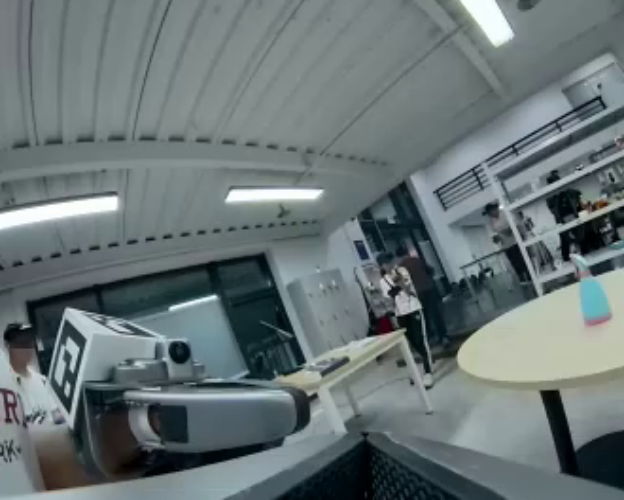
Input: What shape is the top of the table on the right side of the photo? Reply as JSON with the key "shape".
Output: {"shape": "round"}
Input: What's the depth to point column 199, row 252? In meters, please. Tell me briefly.
Output: 4.05 m, roughly.
Input: How far does the camera sit from point column 284, row 315? In meters, please. Tell me briefly.
Output: Estimated at 4.60 m.
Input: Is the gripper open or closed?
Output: Can't tell from this view
Input: Which has the larger distance to the camera, the spot at column 594, row 298 or point column 360, row 107? Tell me briefly.
Output: My answer is point column 360, row 107.
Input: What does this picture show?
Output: A tilted view of a workshop-like room with a grey robotic device and a black-and-white patterned cube on the left, tables and shelves on the right, and several people around the room.
